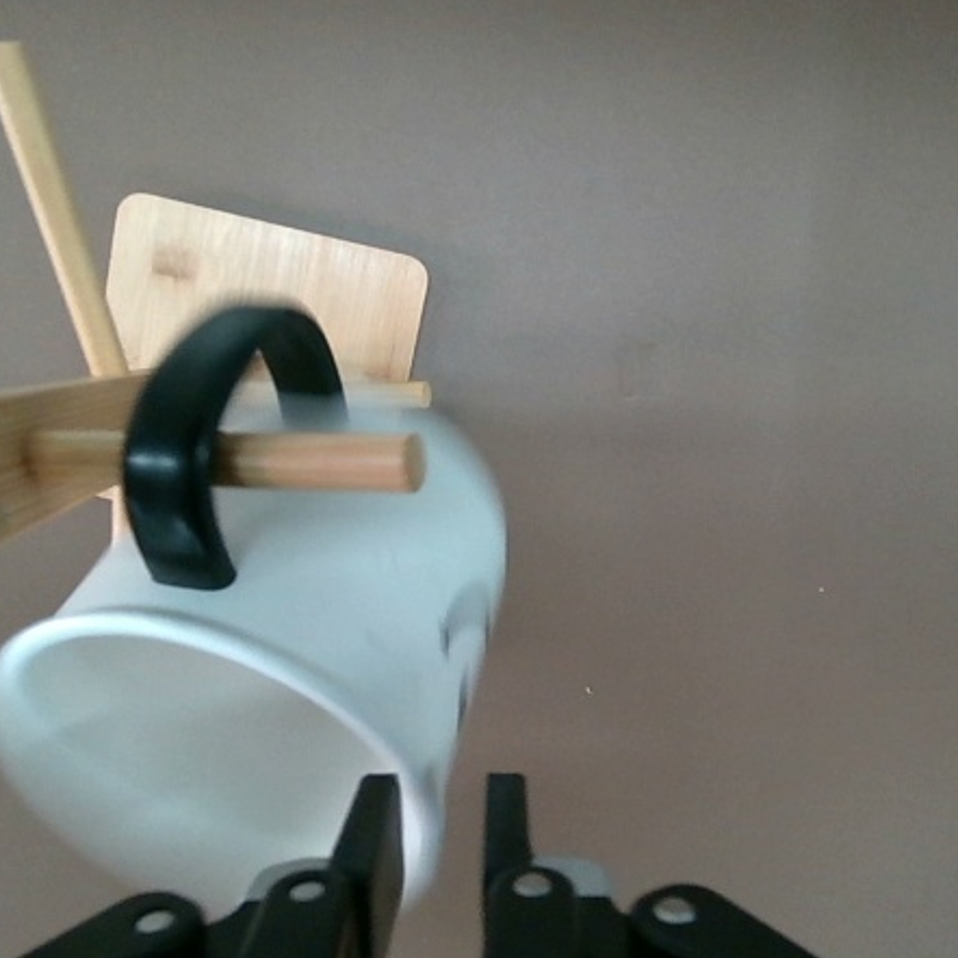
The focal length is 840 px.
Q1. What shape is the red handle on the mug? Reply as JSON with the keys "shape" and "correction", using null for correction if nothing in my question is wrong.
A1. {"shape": "curved loop", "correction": "The mug's handle is black, not red."}

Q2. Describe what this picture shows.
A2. A white mug with a black handle hangs from a peg of a wooden stand above a plain greyish-brown surface, with the black fingers of a gripper at the bottom edge.

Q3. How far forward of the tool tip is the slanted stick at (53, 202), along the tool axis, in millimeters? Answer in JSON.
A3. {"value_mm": 58}

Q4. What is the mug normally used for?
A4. Holding drinks

